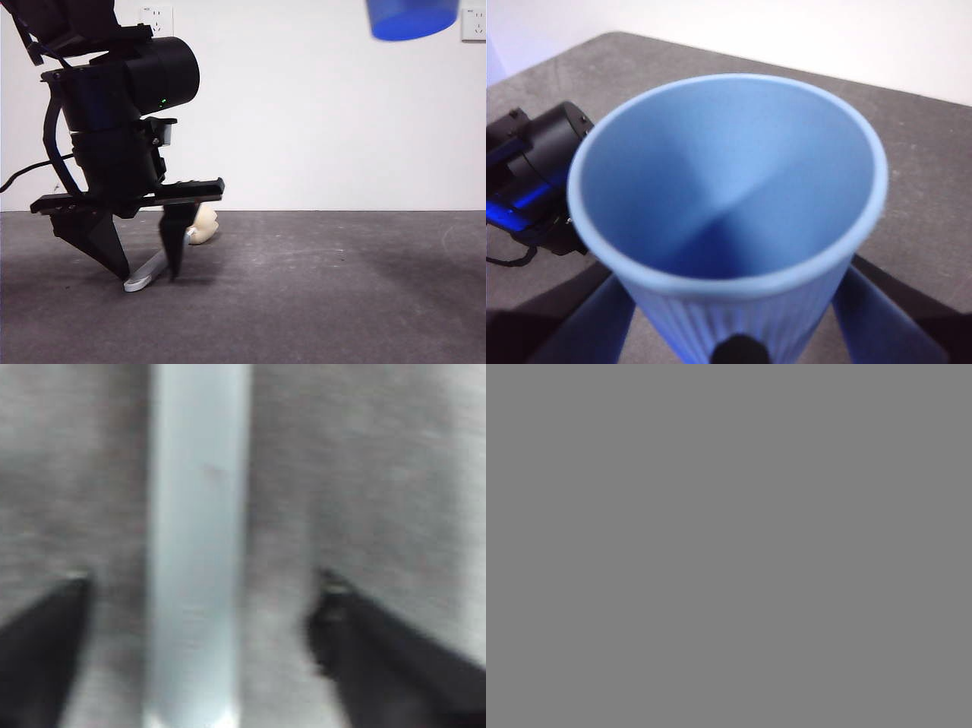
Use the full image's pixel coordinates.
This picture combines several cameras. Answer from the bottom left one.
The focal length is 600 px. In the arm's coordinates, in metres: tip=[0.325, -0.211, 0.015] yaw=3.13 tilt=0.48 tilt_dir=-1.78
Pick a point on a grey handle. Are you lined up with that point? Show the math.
Grey handle: at (196, 485)
Where the gripper would land: (202, 592)
Gap right in the image ≈ -0.002 m
Gap up in the image ≈ 0.023 m
Image right, in the arm's axes = (cos(yaw), sin(yaw)) = (cos(3.13), sin(3.13)) = (-1.000, 0.012)
Image up, in the arm's axes = (-sin(yaw), cos(yaw)) = (-0.012, -1.000)
Move = gap right * image right + gap up * image up = -0.002 * (-1.000, 0.012) + 0.023 * (-0.012, -1.000) = (0.002, -0.023) m
Target = tip + move = (0.325, -0.211) + (0.002, -0.023) = (0.327, -0.234) m
Distance to move = sqrt(0.002^2 + (-0.023)^2) = 0.023 m
Lined up (within 0.02 m)? 0.023 >= 0.02, so no
